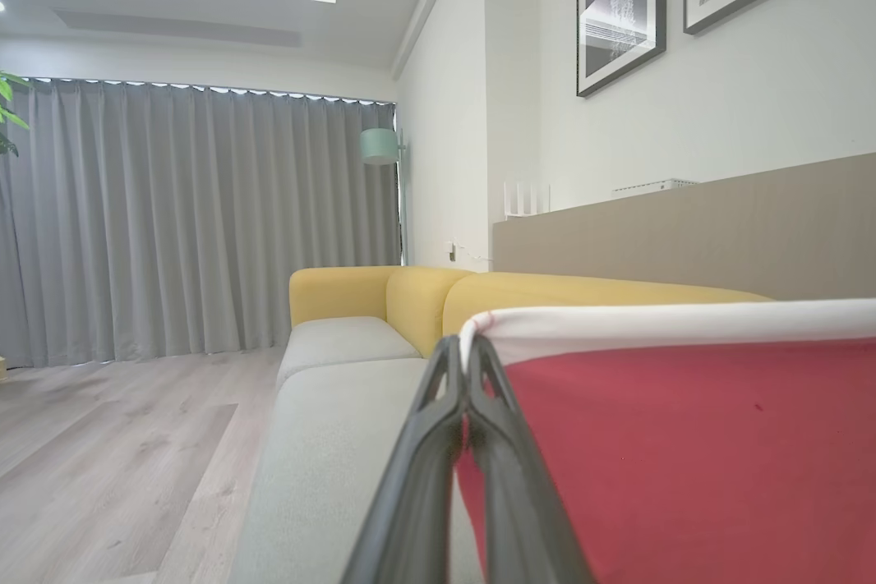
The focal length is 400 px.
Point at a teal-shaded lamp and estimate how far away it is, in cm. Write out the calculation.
Pixel: (379, 140)
Edges: (360, 147), (401, 147)
Size in the image = 401 − 360 = 41 px
Real size ≈ 30.7 cm
Distance from the camera = focal length × real size ÷ size in the image = 400 × 30.7 ÷ 41 = 299.5 cm
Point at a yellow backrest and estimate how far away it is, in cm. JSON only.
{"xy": [484, 292], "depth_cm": 125.3}
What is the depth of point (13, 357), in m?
2.784
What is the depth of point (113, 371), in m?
2.733
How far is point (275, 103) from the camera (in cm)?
324.6
